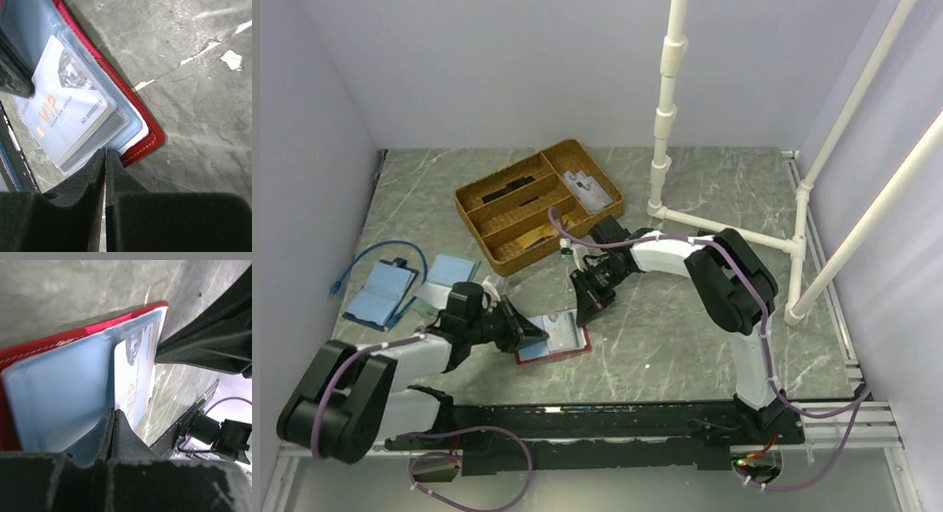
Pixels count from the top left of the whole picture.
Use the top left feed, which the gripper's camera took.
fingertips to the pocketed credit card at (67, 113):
3.9 cm
